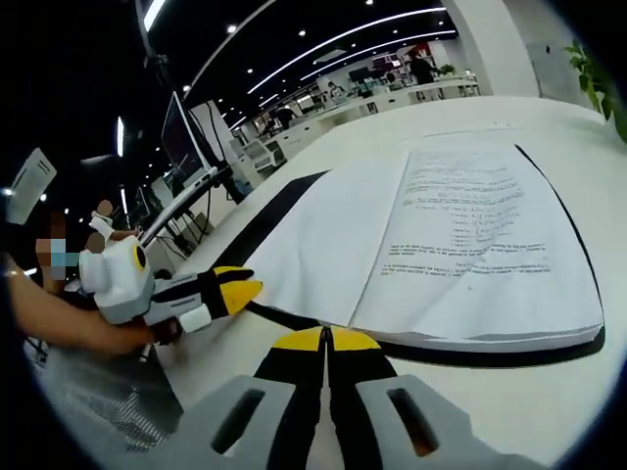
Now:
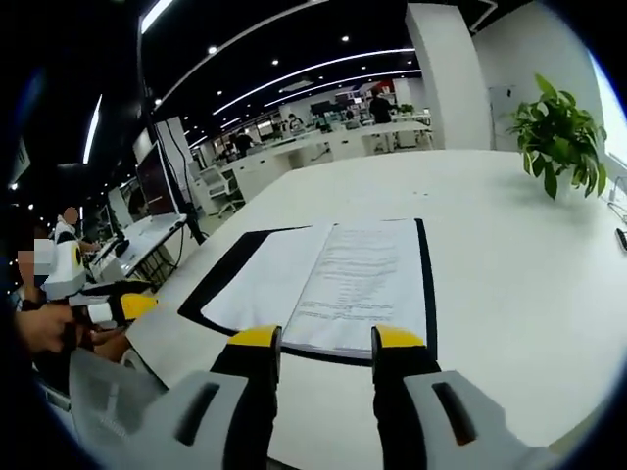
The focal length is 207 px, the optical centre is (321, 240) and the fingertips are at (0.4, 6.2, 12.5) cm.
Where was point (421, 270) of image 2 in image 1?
[554, 194]
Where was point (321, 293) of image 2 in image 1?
[421, 230]
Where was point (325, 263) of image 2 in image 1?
[415, 189]
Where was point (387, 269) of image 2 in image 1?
[512, 192]
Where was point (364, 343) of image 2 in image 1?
[528, 320]
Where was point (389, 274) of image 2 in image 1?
[517, 198]
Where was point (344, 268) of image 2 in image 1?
[446, 194]
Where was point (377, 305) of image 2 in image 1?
[521, 245]
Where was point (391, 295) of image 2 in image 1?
[533, 228]
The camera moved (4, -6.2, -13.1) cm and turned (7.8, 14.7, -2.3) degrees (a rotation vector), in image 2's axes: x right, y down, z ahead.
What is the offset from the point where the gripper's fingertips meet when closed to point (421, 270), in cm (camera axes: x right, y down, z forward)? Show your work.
In image 1: (554, 194)
Lens distortion: too large to triangulate
Estimated depth ≈ 28.3 cm
Right of the camera ≈ 15.0 cm
Down from the camera ≈ 4.5 cm
Offset = (right, down, depth) - fingertips = (15.0, 4.5, 28.3) - (0.4, 6.2, 12.5) = (14.6, -1.7, 15.8) cm
Is that point where the fingertips would close? no
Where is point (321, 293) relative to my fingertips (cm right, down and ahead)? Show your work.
In image 1: (421, 230)
Lens distortion: too large to triangulate
Estimated depth ≈ 30.6 cm
Right of the camera = (x - centre x) * depth / focal length = (321 - 321) * 30.6 / 207 = 0.0 cm
Down from the camera = (y - centre y) * depth / focal length = (293 - 240) * 30.6 / 207 = 7.8 cm
Offset = (right, down, depth) - fingertips = (0.0, 7.8, 30.6) - (0.4, 6.2, 12.5) = (-0.4, 1.6, 18.1) cm
Is that point where the fingertips would close? no
